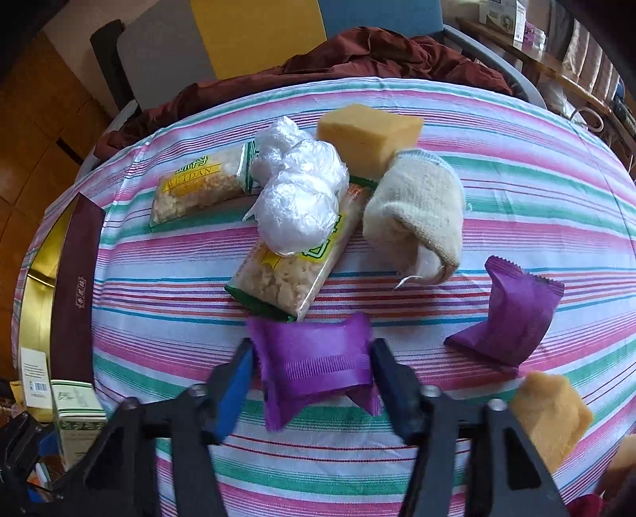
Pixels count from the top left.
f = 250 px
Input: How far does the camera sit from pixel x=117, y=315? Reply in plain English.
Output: The depth of pixel x=117, y=315 is 0.169 metres.
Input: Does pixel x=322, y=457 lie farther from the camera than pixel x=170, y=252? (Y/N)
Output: N.
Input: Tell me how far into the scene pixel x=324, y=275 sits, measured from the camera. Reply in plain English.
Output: Seen from the camera, pixel x=324, y=275 lies at a depth of 0.137 metres.
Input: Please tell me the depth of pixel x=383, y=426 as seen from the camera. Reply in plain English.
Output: In this image, the depth of pixel x=383, y=426 is roughly 0.112 metres.
